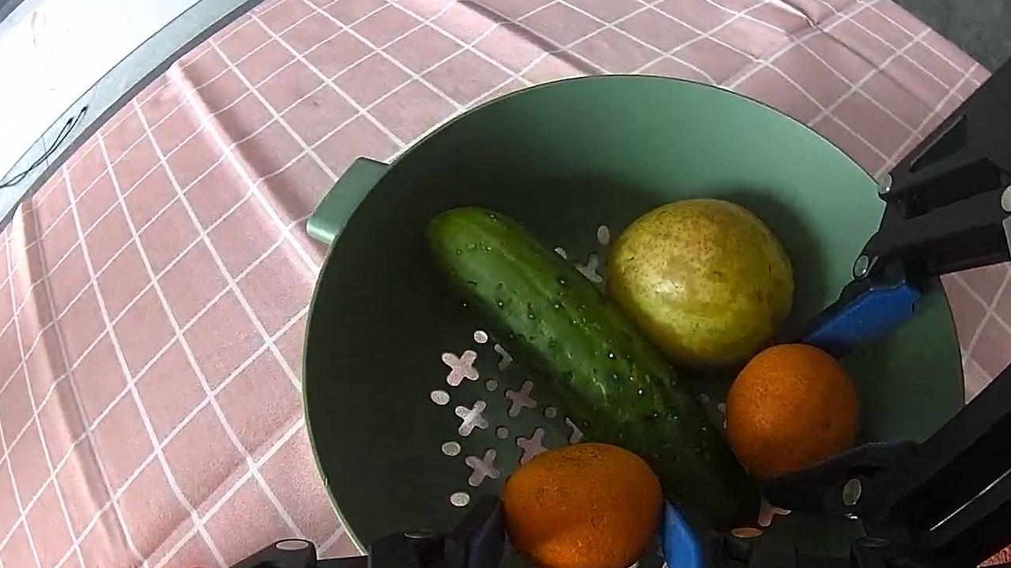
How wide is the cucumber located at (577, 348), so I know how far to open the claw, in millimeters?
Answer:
34 millimeters.
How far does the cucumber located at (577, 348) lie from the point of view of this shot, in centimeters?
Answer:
18.9 centimeters.
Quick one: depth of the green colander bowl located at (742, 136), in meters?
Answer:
0.203 meters.
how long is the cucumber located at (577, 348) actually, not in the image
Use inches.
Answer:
5.9 inches.
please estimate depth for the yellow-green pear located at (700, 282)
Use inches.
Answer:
7.5 inches.
